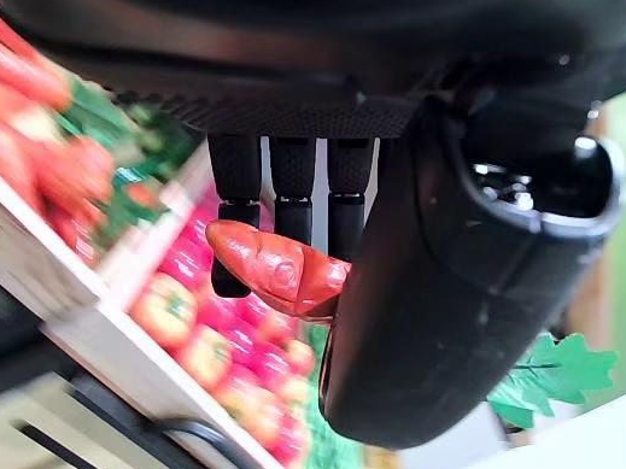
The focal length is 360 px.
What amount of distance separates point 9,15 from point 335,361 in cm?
8.1

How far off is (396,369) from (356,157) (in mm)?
94

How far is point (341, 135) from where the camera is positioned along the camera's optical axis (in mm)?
92

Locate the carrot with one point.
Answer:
(279, 270)

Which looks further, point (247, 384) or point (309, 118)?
point (247, 384)

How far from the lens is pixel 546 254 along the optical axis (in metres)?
0.047

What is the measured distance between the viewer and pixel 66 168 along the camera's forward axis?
0.314 metres

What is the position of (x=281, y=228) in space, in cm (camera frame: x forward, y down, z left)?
(15.4, -0.3, 1.3)

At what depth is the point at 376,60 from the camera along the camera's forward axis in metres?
0.047

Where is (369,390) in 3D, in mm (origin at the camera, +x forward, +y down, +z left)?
(75, 32, -12)

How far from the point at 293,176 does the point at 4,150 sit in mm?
267

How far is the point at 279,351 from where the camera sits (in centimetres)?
54.9

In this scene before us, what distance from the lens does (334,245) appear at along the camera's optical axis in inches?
6.39

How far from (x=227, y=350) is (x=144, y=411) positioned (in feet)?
0.325

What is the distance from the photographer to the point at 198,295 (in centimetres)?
43.6

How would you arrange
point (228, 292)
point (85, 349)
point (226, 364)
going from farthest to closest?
point (226, 364) → point (85, 349) → point (228, 292)

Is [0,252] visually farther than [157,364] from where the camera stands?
No

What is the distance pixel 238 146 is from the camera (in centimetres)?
12.7
